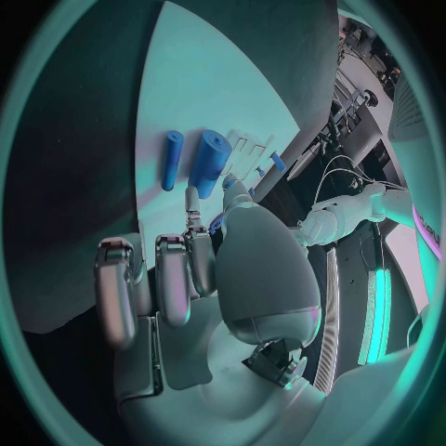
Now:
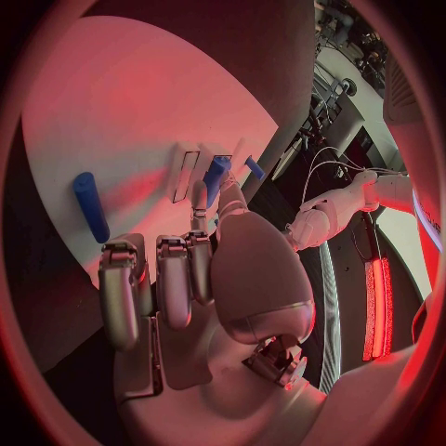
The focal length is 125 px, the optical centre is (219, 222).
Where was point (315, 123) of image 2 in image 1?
[333, 129]
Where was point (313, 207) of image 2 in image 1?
[324, 208]
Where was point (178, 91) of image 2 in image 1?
[243, 94]
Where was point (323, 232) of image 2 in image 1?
[331, 232]
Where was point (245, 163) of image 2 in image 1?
[270, 157]
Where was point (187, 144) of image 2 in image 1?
[239, 132]
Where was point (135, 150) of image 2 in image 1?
[208, 127]
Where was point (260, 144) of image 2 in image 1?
[284, 142]
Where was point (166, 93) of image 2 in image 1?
[236, 93]
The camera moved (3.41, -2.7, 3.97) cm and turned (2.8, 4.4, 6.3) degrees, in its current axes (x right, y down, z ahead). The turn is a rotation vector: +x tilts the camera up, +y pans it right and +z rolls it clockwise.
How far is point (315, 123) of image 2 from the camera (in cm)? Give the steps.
Match in image 1: (333, 129)
Lens distortion: too large to triangulate
Depth ~ 52.2 cm
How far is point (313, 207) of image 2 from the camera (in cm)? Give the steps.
Match in image 1: (324, 208)
Lens distortion: too large to triangulate
Depth ~ 31.1 cm
